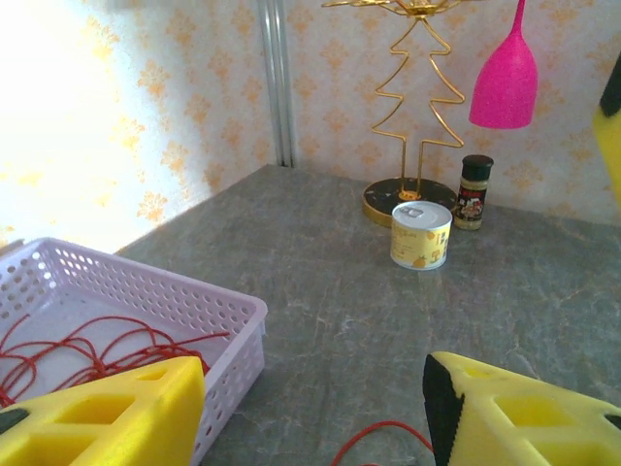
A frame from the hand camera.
For the small tin can at (x=421, y=222), the width is 6.9 centimetres.
The range from the camera to the small tin can at (x=421, y=222) is 47.6 centimetres.
Measured point to point, the small tin can at (x=421, y=222) and the white basket at (x=59, y=282) are 46.9 centimetres apart.
